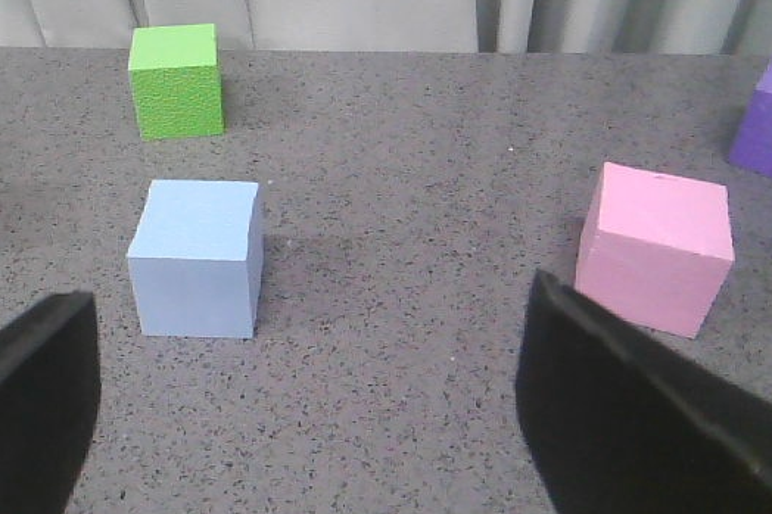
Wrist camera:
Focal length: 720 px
Suppose the image is mirrored across its horizontal midline. Is the blue block at (195, 252) then right or left of centre?
left

If the photo is rotated 90 degrees clockwise, which ends up farther left: the green cube at (173, 61) or the pink cube at (656, 248)?
the pink cube

Of the blue block at (195, 252) and the pink cube at (656, 248), how many sit further right in the photo than the pink cube at (656, 248): one or none?
none

If I want to set a napkin beside the green cube at (173, 61) on the side away from the pink cube at (656, 248), which side of the green cube at (173, 61) is that in the image, left or right?
left

